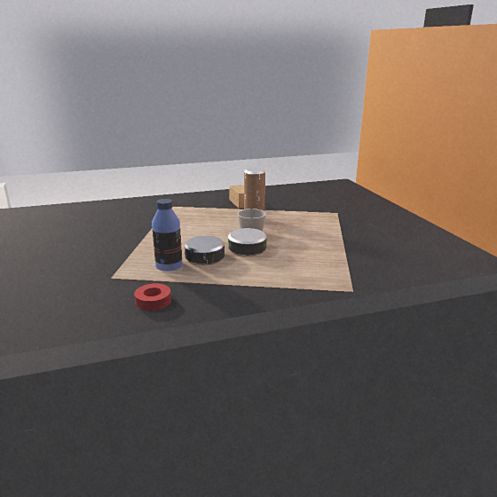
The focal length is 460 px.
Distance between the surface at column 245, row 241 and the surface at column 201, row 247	9.5 centimeters
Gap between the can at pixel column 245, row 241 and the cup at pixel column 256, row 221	1.7 centimeters
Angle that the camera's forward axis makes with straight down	66 deg
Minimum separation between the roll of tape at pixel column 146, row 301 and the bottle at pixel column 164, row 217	8.5 centimeters
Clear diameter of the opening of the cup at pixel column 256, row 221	6.3 centimeters
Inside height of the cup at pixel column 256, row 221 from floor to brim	4.9 centimeters
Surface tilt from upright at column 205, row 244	90 deg
